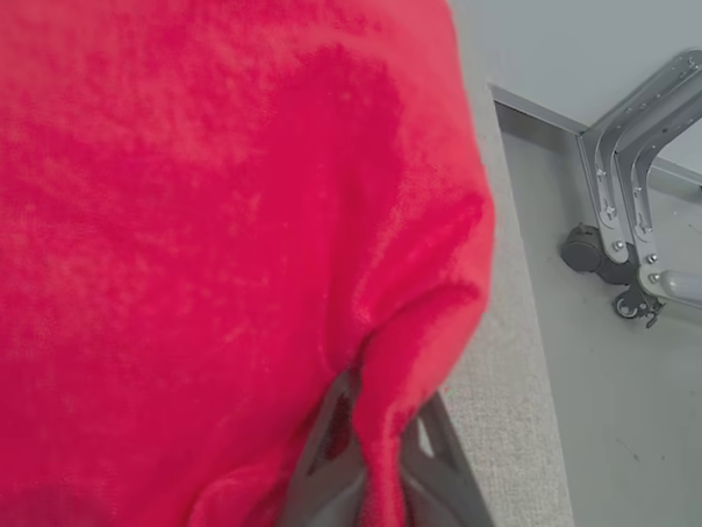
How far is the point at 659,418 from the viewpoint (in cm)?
69.8

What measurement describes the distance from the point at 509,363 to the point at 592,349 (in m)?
0.60

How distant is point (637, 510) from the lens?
608 millimetres

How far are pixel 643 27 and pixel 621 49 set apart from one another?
3.2 cm

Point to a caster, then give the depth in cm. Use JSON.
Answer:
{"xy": [631, 307], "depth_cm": 75.6}

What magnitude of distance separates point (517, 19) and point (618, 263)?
0.32 m

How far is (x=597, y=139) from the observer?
0.80m

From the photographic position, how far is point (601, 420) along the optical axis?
2.140 ft

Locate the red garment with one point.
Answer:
[11,251]

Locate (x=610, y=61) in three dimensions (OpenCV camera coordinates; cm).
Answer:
(31.3, -24.3, 71.4)

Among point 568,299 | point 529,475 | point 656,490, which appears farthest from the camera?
point 568,299

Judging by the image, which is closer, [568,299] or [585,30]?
[585,30]

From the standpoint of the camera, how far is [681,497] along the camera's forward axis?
649mm

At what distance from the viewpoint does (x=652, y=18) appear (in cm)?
66.6

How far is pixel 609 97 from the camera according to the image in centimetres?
75.9

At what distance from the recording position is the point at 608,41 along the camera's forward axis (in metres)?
0.69

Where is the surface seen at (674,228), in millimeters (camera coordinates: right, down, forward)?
(469, -50, 829)

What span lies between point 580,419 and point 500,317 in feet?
1.71

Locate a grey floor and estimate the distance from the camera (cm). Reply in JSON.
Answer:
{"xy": [674, 472], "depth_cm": 66.3}
